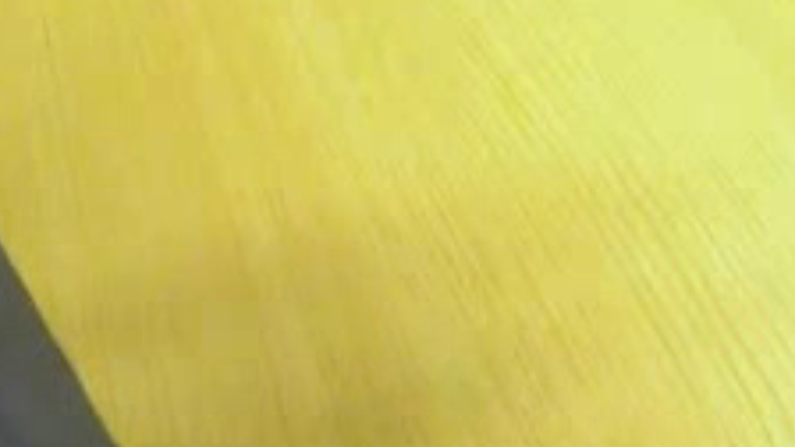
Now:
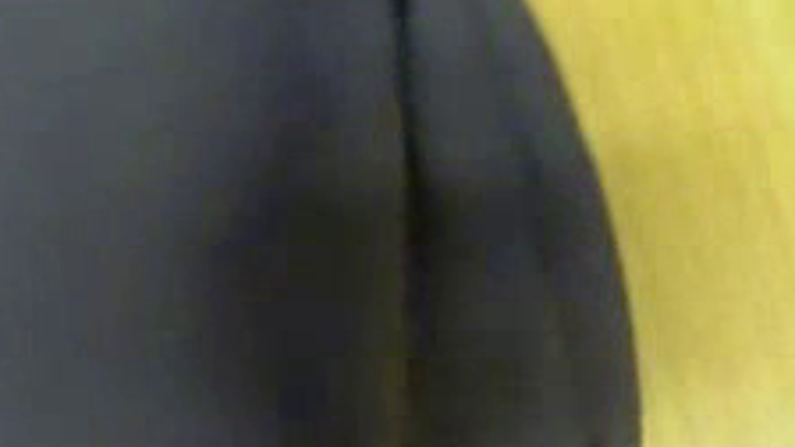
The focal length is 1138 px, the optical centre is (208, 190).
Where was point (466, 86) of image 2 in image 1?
out of view
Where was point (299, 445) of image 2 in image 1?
out of view
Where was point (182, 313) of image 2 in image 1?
out of view
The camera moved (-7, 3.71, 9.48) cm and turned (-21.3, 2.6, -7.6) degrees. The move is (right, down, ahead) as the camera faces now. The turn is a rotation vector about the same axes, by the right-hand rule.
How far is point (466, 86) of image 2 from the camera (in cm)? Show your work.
In image 1: out of view, so can't triangulate
Depth ≈ 16.3 cm
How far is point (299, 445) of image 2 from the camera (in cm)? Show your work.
In image 1: out of view, so can't triangulate
Depth ≈ 14.7 cm
